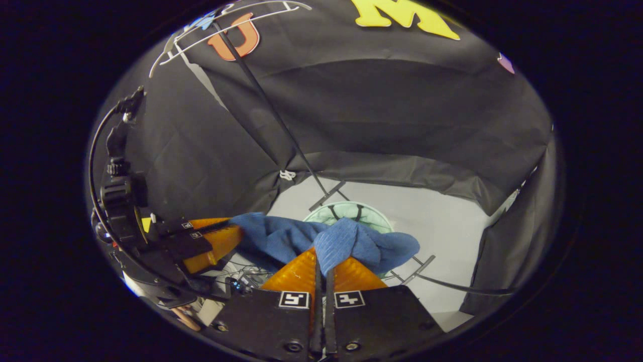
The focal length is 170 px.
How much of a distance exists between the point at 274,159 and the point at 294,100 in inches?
33.48

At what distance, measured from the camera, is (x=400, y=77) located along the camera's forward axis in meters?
0.339

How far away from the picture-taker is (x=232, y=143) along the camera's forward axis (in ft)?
3.296

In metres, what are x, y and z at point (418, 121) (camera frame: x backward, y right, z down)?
(-0.488, 0.366, -0.274)

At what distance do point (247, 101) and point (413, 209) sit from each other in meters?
1.211

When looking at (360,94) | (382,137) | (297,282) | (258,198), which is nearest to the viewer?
(297,282)

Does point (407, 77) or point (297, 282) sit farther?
point (407, 77)

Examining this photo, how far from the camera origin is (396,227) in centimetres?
74.7

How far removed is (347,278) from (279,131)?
3.724ft

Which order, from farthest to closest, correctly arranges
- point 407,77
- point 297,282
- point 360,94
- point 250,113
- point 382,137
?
point 250,113 > point 382,137 > point 360,94 > point 407,77 > point 297,282

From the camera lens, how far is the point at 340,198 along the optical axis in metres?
1.042

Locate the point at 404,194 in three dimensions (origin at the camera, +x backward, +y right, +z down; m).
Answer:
(-0.843, 0.471, 0.063)

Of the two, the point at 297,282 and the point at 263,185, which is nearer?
the point at 297,282

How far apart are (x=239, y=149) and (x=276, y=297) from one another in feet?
3.992

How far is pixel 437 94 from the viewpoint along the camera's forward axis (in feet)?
1.114

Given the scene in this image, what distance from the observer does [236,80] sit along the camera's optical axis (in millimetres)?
638

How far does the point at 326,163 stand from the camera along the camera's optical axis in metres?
1.111

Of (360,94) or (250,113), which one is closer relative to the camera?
(360,94)

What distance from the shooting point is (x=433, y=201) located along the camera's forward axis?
2.396ft

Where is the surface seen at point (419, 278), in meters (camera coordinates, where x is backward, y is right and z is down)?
(-0.519, 0.443, 0.485)

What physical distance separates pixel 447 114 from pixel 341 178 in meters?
0.793

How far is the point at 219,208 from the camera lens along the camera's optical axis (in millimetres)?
1008

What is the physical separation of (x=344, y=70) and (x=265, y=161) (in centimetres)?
107.1
